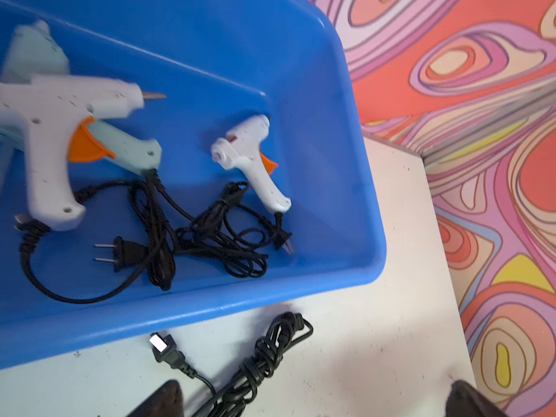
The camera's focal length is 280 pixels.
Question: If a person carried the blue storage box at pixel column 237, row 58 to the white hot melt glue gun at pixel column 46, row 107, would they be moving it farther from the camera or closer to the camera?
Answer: closer

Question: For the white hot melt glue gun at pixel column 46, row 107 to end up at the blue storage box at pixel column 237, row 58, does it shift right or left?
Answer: right

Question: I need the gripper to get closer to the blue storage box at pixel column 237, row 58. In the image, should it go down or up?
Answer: up

